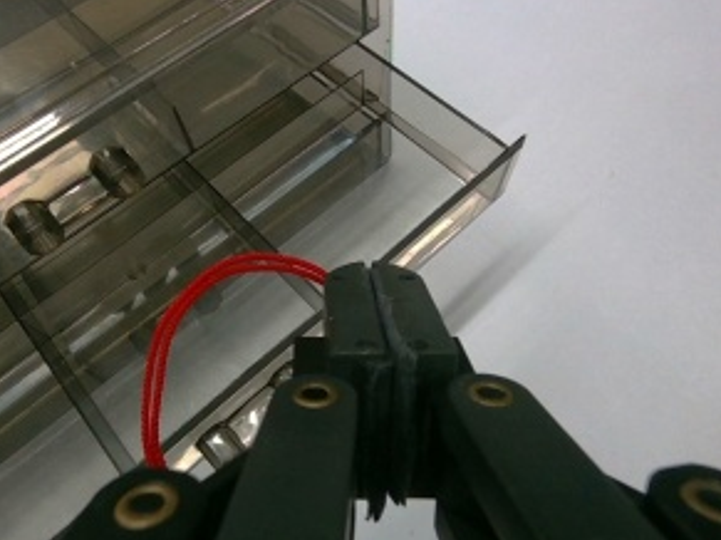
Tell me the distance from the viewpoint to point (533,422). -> 6.7 cm
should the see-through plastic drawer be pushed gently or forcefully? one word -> gently
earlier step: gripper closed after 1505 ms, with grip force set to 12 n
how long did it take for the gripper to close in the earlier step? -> it took 1505 ms for the gripper to close.
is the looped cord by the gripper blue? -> no, the looped cord is red.
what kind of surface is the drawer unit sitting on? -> a plain, pale whitish surface
